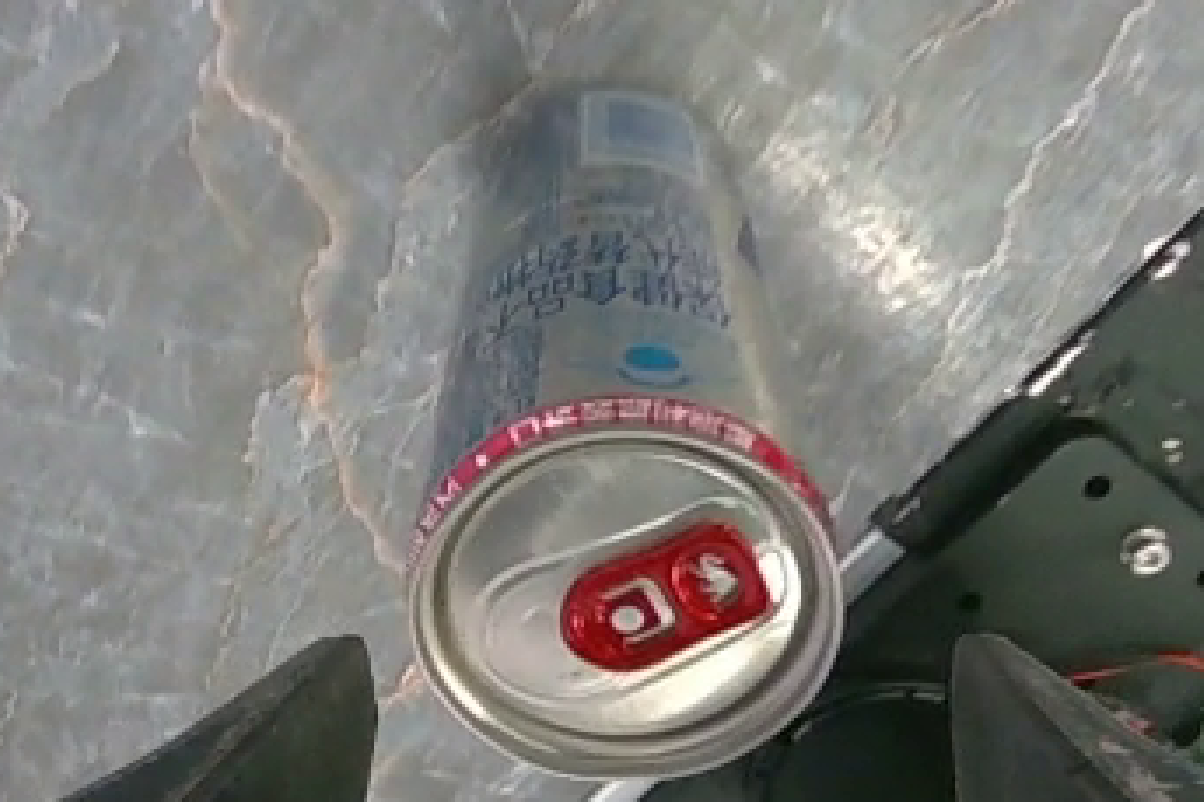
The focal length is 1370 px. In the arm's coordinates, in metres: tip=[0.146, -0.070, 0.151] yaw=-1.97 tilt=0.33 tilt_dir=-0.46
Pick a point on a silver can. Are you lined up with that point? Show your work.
Silver can: at (628, 572)
Going straight down, the gripper lands at: (653, 592)
Gap right in the image ≈ -0.003 m
Gap up in the image ≈ 0.003 m
Image right, in the arm's axes = (cos(yaw), sin(yaw)) = (cos(-1.97), sin(-1.97)) = (-0.389, -0.921)
Image up, in the arm's axes = (-sin(yaw), cos(yaw)) = (0.921, -0.389)
Move = gap right × image right + gap up × image up = -0.003 × (-0.389, -0.921) + 0.003 × (0.921, -0.389) = (0.004, 0.002) m
Goal = tip + move = (0.146, -0.070) + (0.004, 0.002) = (0.150, -0.068) m
Length of the move = √(0.004² + 0.002²) = 0.004 m
Lined up (within 0.02 m)? 0.004 < 0.02, so yes
